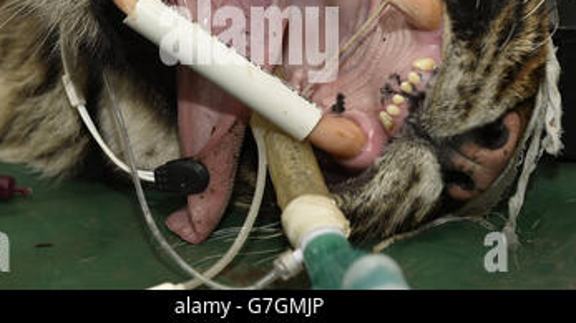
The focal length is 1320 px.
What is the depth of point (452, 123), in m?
0.862
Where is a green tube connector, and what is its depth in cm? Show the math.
Pixel: (347, 265)
Edges: (304, 252), (409, 287)
Apparent size = √((409 - 304)² + (287 - 252)²) = 111 px
Real size ≈ 5.9 cm
Distance = focal length × real size / apparent size = 1320 × 5.9 / 111 = 70.2 cm
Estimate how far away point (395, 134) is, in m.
0.874
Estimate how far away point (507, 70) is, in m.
0.863
